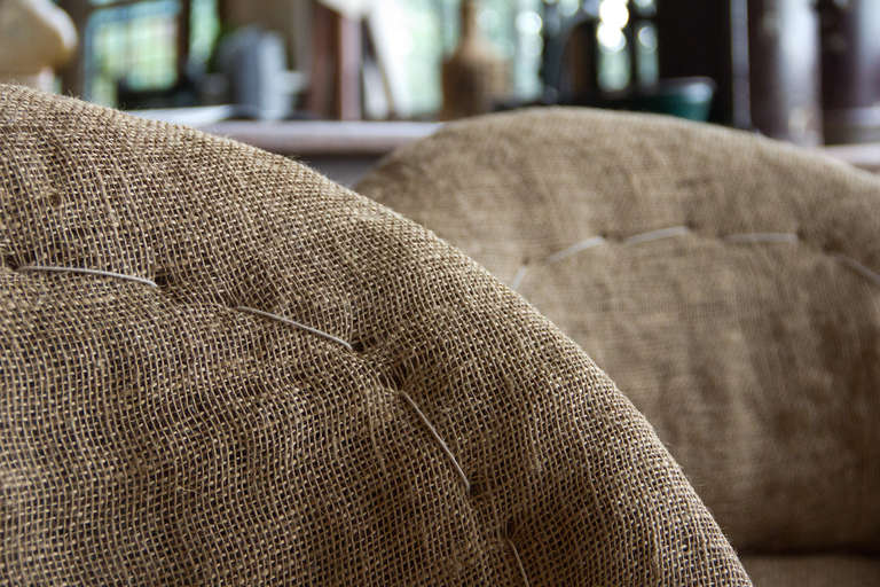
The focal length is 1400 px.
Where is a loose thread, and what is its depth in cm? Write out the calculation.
Position in the image: (88, 273)
Endpoints: (18, 267), (155, 282)
Span in the image = sqrt((155 - 18)**2 + (282 - 267)**2) = 138 px
Actual span ~ 5.2 cm
Depth = focal length * actual span / span in the image = 1400 * 5.2 / 138 = 52.8 cm
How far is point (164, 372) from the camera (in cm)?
53.2
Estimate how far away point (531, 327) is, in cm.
57.9
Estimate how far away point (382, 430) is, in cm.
55.9
